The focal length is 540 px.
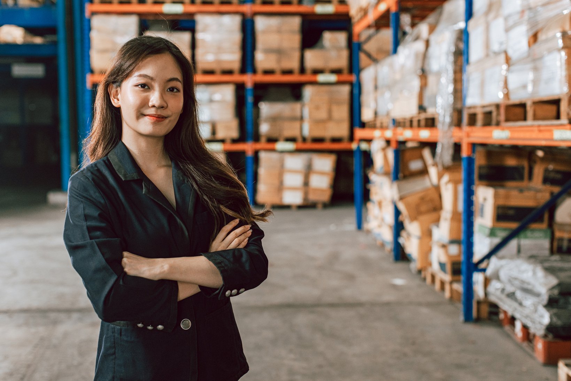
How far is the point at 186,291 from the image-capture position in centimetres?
161

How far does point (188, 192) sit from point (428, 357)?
249cm

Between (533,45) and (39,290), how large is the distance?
4.60 meters

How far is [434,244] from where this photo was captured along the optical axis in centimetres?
505

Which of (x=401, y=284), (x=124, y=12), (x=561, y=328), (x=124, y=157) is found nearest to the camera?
(x=124, y=157)

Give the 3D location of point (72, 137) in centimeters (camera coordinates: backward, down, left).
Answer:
(-1080, -107, 427)

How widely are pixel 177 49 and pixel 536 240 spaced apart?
3523mm

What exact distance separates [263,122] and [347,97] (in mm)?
1530

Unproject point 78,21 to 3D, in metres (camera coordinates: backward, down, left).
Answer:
(-10.60, -3.32, 4.08)

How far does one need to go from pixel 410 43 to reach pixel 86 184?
4.48m

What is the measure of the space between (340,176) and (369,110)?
12.1 ft

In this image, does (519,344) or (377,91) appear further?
(377,91)

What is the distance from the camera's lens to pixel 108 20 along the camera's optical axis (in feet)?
29.1

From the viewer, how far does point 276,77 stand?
9.38 metres

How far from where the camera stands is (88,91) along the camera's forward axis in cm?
934

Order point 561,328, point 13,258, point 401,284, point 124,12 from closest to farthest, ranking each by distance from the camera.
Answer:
point 561,328, point 401,284, point 13,258, point 124,12

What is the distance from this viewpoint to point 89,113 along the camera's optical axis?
957 centimetres

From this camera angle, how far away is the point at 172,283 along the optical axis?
1575 millimetres

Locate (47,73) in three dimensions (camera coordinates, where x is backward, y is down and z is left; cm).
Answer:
(-1642, -358, 727)

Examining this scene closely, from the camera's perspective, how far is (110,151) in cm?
170

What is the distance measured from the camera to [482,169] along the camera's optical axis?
4.49 metres

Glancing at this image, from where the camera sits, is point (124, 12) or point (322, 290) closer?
point (322, 290)

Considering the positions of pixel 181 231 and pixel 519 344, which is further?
pixel 519 344
